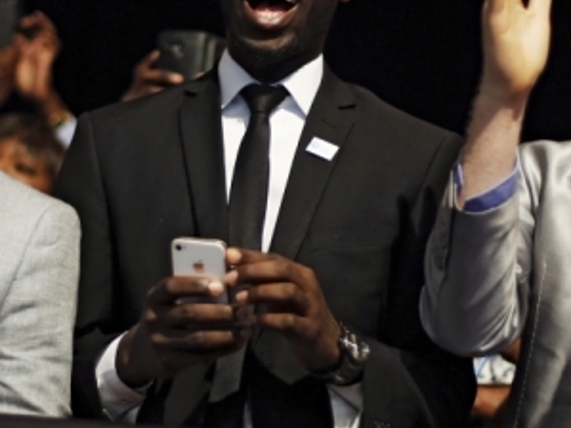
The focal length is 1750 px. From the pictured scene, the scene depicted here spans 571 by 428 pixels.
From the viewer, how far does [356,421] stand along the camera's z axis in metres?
2.11

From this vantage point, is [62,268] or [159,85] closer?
[62,268]

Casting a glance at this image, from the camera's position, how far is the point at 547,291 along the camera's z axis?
210 centimetres

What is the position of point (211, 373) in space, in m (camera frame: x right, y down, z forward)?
(-0.09, 0.19, 2.15)

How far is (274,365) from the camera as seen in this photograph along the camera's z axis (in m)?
2.13

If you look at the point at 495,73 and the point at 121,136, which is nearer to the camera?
the point at 495,73

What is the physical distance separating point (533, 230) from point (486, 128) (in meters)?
0.26

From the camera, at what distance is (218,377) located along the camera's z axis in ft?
6.98

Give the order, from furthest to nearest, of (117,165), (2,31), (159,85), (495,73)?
(2,31), (159,85), (117,165), (495,73)

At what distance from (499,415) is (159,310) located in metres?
1.51

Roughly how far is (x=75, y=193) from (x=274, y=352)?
0.36 meters

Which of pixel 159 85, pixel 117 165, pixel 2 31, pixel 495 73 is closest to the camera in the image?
pixel 495 73

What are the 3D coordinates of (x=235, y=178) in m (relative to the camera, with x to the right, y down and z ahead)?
(-0.06, -0.04, 2.23)

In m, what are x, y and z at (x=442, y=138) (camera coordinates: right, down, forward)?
(0.21, -0.10, 2.32)

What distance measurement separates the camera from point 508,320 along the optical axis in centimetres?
204

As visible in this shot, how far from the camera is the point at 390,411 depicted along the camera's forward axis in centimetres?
209

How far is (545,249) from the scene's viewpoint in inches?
83.3

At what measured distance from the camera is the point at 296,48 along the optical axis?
7.62 feet

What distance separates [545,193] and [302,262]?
0.31 meters

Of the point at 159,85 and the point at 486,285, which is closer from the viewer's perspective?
the point at 486,285

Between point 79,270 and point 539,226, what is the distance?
1.93 ft

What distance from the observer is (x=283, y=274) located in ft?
6.31

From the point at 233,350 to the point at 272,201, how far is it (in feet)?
1.05
